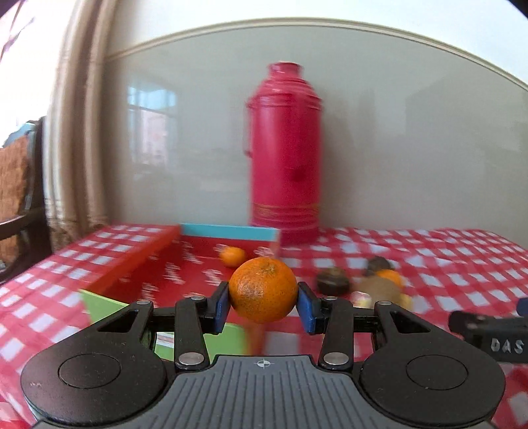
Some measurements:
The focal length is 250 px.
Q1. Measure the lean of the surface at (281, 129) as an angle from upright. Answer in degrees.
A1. around 1°

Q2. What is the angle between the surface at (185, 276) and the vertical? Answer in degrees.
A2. around 89°

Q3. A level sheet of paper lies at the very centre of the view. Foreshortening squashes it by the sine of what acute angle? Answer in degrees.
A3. around 14°

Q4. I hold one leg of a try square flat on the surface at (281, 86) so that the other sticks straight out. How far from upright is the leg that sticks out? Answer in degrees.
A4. around 50°

